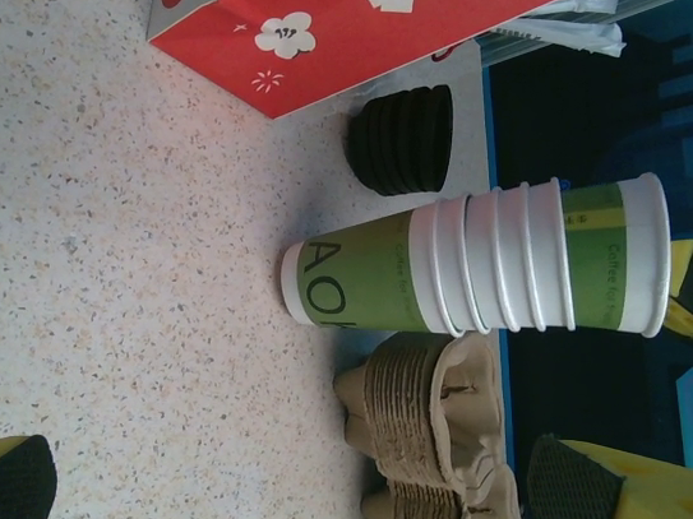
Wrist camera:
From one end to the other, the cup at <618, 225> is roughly 6.6 cm.
